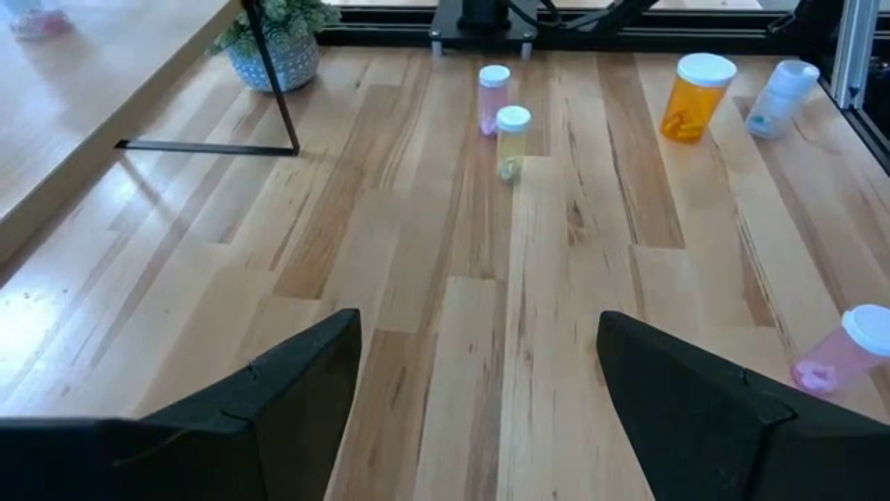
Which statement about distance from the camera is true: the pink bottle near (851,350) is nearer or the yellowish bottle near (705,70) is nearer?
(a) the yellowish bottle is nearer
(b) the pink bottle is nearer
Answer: (b)
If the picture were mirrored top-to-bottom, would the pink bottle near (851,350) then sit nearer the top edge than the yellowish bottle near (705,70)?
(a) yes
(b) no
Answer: (a)
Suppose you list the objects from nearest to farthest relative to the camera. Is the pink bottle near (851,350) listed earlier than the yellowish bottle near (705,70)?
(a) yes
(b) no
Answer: (a)
